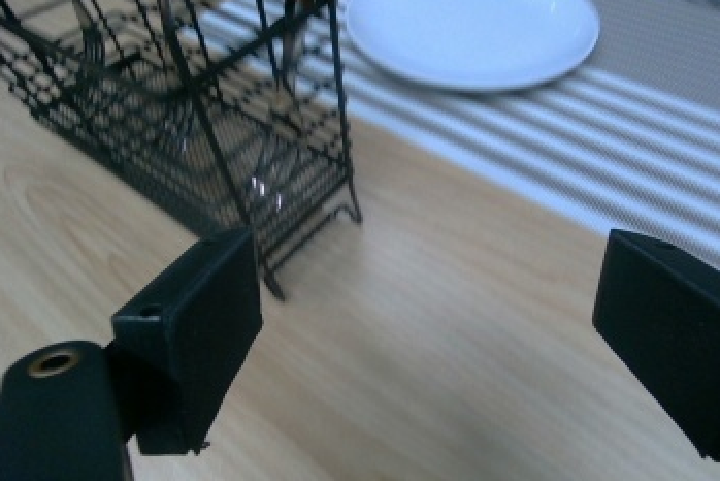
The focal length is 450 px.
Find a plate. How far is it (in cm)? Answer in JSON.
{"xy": [473, 31], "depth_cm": 36.9}
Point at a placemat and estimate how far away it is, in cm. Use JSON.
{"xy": [659, 141], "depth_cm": 29.6}
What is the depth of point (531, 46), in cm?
35.6
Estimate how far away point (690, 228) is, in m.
0.255
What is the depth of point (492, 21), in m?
0.378
